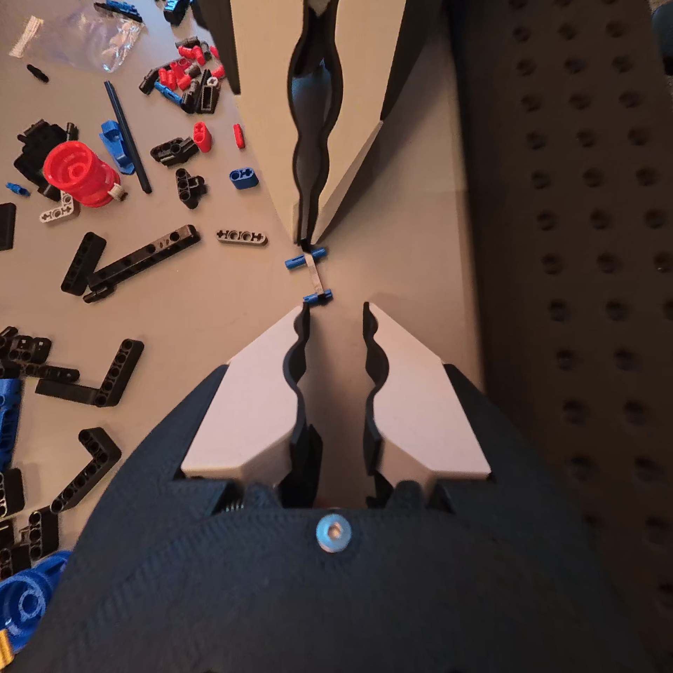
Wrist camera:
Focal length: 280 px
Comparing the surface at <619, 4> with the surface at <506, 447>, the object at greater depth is the surface at <619, 4>.
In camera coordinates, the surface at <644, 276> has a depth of 4.9 inches.
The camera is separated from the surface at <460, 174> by 6.4 inches.
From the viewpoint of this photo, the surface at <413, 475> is 2.5 inches away.
